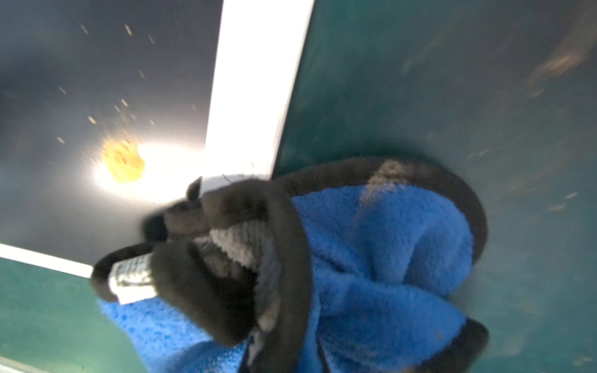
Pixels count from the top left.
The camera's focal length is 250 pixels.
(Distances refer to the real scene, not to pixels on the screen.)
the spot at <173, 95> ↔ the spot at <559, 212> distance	152 mm.
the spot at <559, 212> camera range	102 mm.
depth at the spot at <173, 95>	92 mm.
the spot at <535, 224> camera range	104 mm.
